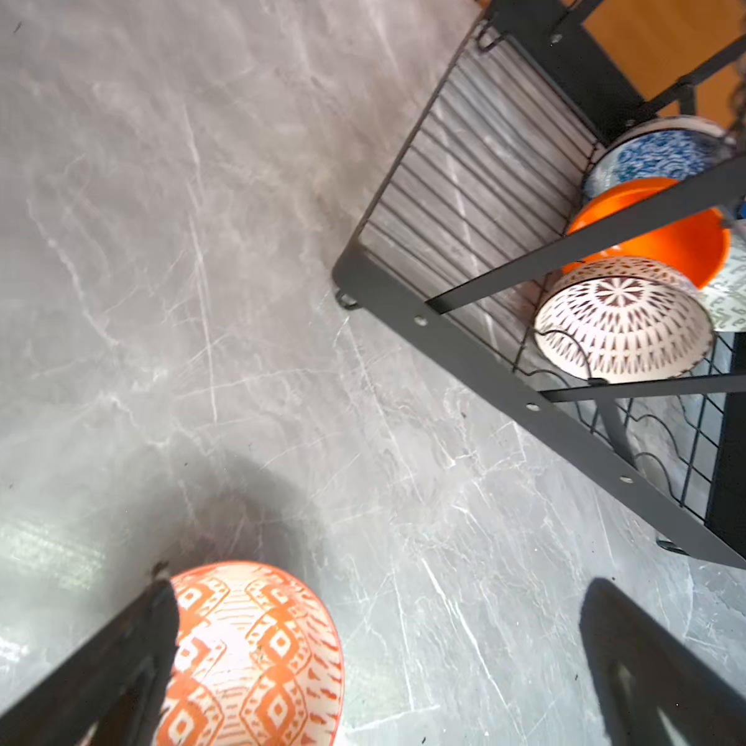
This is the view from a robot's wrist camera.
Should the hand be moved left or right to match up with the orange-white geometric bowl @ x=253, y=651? My answer: left.
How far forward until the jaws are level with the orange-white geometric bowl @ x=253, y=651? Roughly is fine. Roughly 8 cm.
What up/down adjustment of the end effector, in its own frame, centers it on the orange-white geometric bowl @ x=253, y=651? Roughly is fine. You need 15 cm down.
